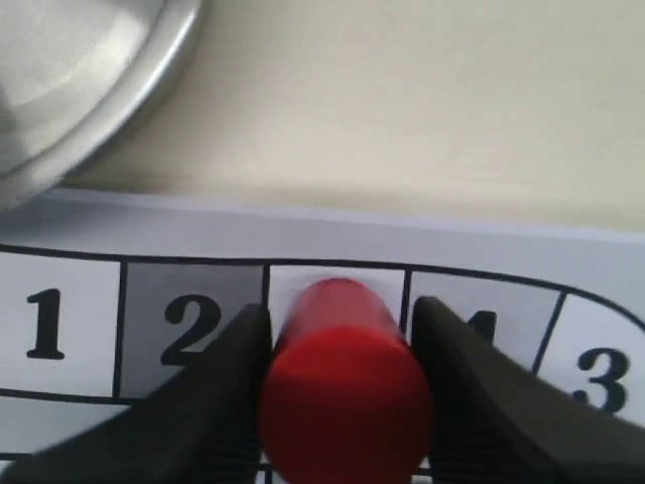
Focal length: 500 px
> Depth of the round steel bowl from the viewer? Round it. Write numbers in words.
eleven centimetres
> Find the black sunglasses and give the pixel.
no black sunglasses in this image
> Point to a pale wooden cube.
no pale wooden cube in view
